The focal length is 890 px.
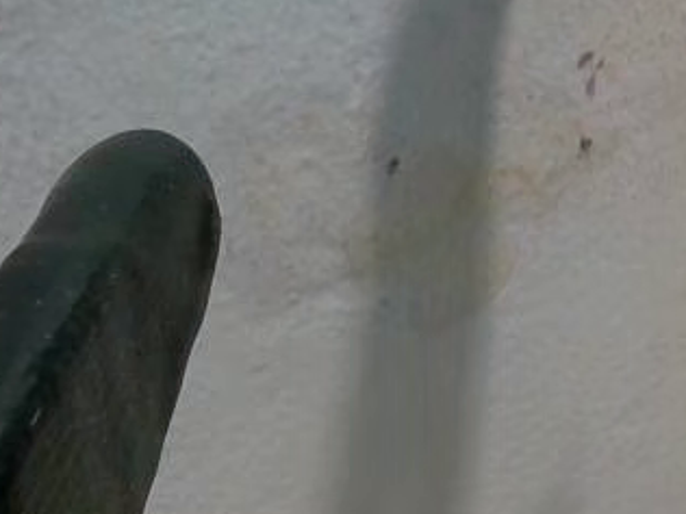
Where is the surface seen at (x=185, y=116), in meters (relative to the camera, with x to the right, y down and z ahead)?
(-0.035, -0.031, 0.198)

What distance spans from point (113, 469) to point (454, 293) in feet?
0.62

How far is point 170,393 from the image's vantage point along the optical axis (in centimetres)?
9.2

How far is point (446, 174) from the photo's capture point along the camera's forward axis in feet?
0.78

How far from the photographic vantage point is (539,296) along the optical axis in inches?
10.84

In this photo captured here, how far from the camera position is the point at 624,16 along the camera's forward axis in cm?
24.6

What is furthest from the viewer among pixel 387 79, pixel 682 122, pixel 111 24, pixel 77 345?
pixel 682 122

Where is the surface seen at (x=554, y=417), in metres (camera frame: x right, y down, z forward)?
(0.072, 0.054, 0.299)

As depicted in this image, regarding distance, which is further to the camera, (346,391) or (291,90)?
(346,391)

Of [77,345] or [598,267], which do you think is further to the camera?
[598,267]

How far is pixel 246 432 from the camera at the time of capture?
23.8 centimetres

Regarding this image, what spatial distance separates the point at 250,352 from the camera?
9.08 inches

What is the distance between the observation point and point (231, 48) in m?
0.20

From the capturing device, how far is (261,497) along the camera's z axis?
0.25 m

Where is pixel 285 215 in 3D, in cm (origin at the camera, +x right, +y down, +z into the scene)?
(-1.4, -1.0, 22.0)

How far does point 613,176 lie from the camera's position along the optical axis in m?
0.27

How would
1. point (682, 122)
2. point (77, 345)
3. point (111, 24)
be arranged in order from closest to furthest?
point (77, 345)
point (111, 24)
point (682, 122)

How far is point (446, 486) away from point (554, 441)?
1.71 inches

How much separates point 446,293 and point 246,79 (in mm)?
91

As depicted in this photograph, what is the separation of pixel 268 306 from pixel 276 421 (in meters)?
0.03

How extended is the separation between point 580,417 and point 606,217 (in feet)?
0.24

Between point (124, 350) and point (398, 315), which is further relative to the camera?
point (398, 315)

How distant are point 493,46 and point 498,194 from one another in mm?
44
